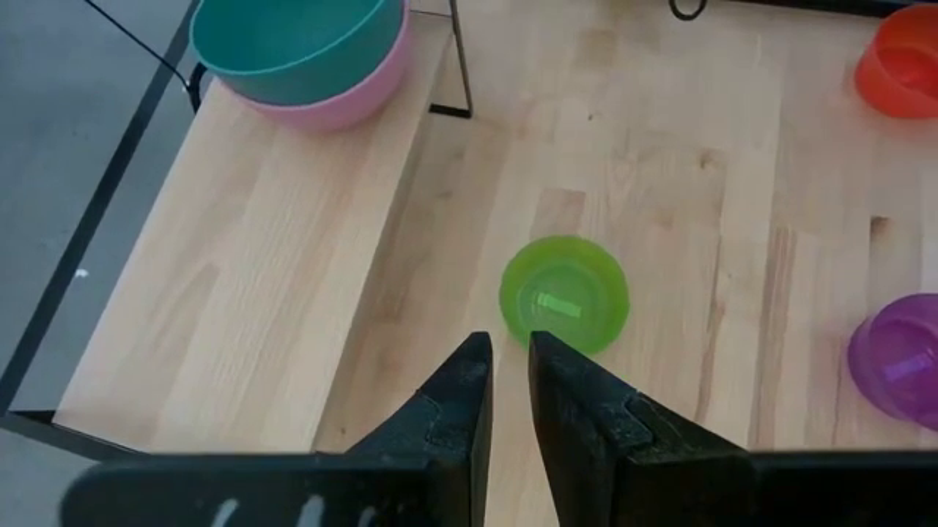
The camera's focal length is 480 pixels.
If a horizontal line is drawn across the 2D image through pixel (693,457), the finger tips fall above it.
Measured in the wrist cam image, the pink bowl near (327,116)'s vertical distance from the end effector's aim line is 4.3 cm up.
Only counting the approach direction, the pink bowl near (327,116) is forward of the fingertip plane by 25.3 cm.
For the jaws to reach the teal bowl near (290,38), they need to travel 15.6 cm to the left, 10.0 cm up and 31.8 cm forward.
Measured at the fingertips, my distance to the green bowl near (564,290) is 37.7 cm.
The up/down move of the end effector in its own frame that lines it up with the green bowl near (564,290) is 12.8 cm down.
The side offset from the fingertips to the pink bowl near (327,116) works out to 11.3 cm to the left.
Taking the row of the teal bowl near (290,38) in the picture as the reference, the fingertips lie below it.
